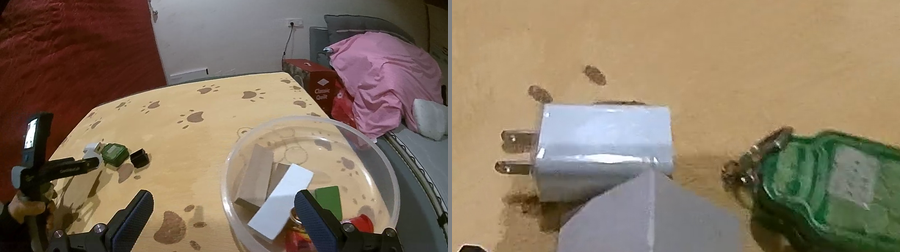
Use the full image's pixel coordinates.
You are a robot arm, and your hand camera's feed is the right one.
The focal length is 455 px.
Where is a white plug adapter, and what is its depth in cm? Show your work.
Position in the image: (598, 150)
Edge pixels: (528, 154), (673, 152)
Size in the image = sqrt((673 - 528)^2 + (154 - 152)^2) = 145 px
Actual size ≈ 4.5 cm
Distance = focal length * actual size / size in the image = 455 * 4.5 / 145 = 14.1 cm
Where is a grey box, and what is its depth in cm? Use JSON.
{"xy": [649, 245], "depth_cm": 11.1}
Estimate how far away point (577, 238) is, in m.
0.133
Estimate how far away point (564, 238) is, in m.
0.138
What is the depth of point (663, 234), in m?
0.115
